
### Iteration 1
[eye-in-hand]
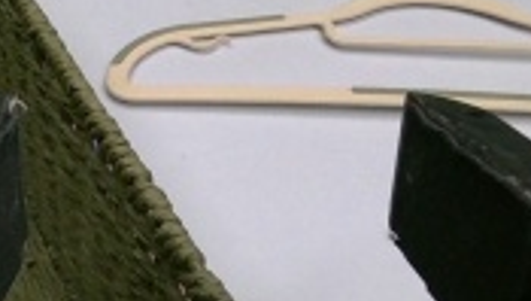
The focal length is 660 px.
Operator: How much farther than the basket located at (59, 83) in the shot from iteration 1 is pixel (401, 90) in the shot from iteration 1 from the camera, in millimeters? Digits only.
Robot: 202
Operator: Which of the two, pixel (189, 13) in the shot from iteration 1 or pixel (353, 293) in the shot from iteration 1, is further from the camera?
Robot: pixel (189, 13) in the shot from iteration 1

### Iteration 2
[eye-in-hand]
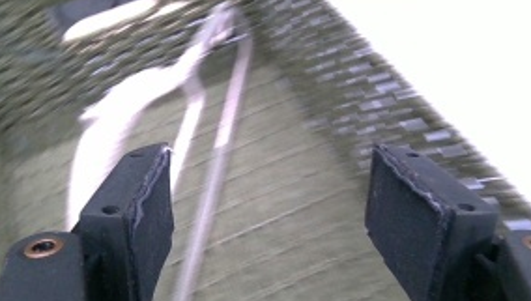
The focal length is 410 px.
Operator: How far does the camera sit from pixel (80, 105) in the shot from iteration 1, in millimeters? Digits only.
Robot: 179
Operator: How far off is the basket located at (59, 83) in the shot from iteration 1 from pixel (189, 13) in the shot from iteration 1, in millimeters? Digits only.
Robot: 239
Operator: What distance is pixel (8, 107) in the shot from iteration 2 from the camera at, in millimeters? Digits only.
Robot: 339
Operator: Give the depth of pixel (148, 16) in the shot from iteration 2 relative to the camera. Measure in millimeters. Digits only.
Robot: 340
